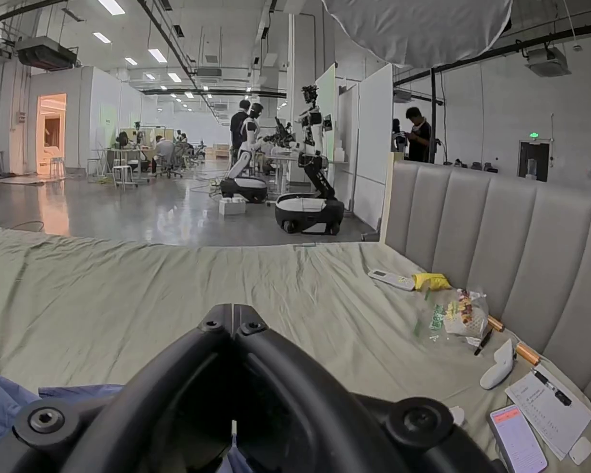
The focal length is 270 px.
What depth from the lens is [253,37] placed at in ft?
20.424

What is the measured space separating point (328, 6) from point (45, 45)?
6.768 m

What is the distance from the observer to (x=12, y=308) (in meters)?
0.372

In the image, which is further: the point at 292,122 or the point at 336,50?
the point at 336,50

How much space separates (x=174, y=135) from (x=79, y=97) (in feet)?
9.290

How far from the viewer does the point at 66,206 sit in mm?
2904

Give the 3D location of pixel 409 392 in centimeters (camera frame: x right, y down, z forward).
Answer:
(21.0, 27.4, 41.3)

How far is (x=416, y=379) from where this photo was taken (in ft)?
1.448

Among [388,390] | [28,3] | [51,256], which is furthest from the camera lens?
[28,3]

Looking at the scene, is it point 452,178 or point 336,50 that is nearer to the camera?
point 452,178

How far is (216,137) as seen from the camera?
644.2 centimetres

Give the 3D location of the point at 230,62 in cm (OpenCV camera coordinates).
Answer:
(-170.1, -497.3, 655.4)

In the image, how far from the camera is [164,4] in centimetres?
453.7

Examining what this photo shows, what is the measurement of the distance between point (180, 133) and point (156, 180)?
1582 mm

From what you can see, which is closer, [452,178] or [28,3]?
[452,178]

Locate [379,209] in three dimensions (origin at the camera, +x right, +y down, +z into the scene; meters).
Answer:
(0.880, -0.250, 2.764)

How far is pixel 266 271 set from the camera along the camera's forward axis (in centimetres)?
83.5

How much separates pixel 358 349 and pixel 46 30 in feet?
27.058

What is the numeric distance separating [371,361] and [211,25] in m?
8.174

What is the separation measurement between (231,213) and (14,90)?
6.818 meters

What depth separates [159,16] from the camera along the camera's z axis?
14.953 ft

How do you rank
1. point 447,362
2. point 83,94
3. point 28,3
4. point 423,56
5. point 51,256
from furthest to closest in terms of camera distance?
point 83,94, point 28,3, point 423,56, point 51,256, point 447,362

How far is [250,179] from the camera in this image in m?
3.983
